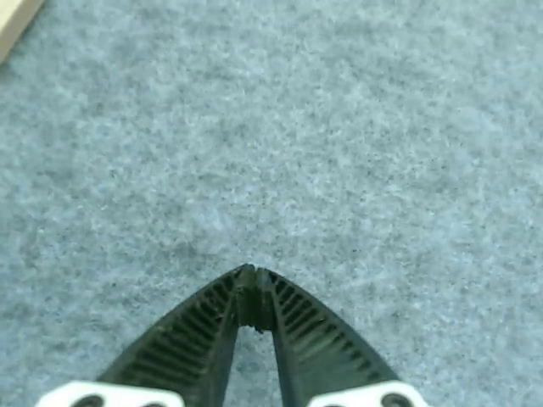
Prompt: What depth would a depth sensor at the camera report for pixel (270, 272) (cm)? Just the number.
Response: 12.0

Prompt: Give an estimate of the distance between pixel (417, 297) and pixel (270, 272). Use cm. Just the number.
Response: 6.1

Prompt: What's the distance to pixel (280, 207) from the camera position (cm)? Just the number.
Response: 14.0

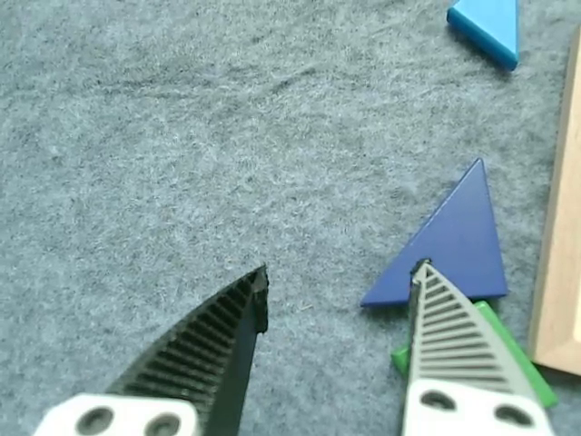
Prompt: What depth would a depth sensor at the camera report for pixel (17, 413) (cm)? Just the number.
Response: 16.7

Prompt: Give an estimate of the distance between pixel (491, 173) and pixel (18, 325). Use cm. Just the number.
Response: 20.2

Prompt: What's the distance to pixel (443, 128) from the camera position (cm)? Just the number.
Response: 15.6

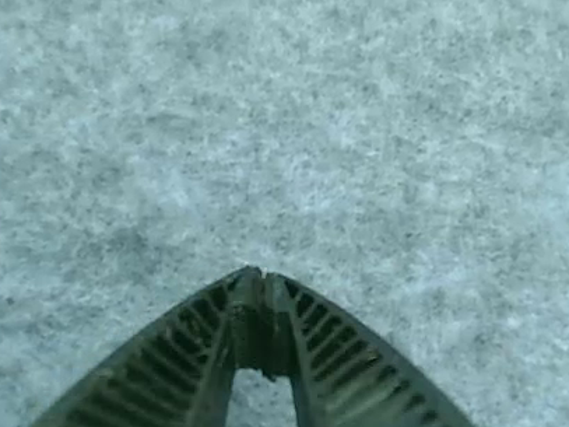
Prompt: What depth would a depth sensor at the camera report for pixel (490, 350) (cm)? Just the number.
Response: 14.2

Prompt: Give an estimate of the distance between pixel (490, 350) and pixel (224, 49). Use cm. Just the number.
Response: 9.0

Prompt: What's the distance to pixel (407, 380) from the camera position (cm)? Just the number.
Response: 9.5

